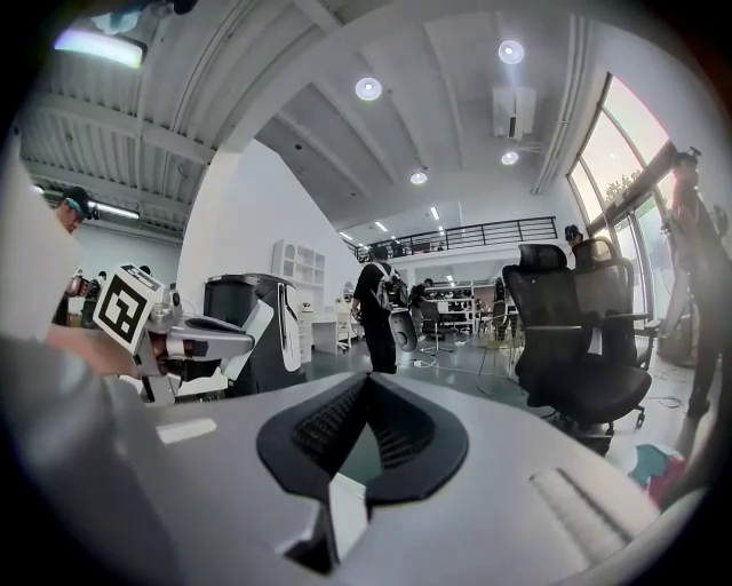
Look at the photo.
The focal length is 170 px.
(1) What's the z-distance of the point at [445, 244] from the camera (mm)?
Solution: 5733
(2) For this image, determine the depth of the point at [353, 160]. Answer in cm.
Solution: 527.9
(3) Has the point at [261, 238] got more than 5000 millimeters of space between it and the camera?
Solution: Nope
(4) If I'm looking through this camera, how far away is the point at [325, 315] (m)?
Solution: 2.868
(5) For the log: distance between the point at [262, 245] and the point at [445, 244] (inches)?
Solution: 218.8
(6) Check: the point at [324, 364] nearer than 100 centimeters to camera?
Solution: Nope
